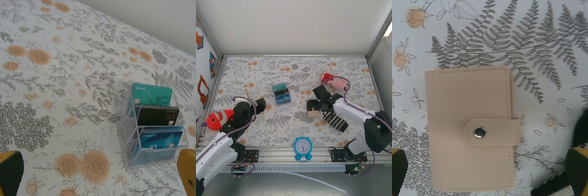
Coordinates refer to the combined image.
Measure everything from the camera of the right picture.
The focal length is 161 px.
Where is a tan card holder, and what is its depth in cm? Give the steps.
Position in the image: (456, 105)
Opposite edges: (428, 132), (520, 126)
Size in the image = sqrt((520 - 428)**2 + (132 - 126)**2) = 92 px
Real size ~ 7.8 cm
Distance = focal length * real size / size in the image = 161 * 7.8 / 92 = 13.7 cm
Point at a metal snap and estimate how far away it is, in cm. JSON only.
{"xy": [479, 131], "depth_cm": 12.6}
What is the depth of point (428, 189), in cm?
16.4
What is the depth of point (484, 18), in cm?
14.7
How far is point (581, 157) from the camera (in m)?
0.080
